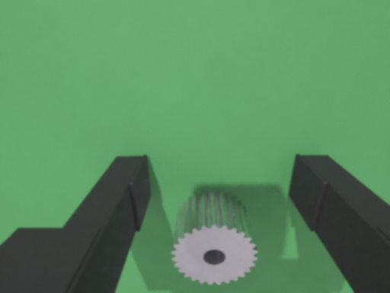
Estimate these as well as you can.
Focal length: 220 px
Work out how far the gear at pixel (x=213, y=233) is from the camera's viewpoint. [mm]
89 millimeters
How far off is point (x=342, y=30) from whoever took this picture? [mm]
78 millimeters
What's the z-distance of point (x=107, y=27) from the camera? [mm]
79 millimeters
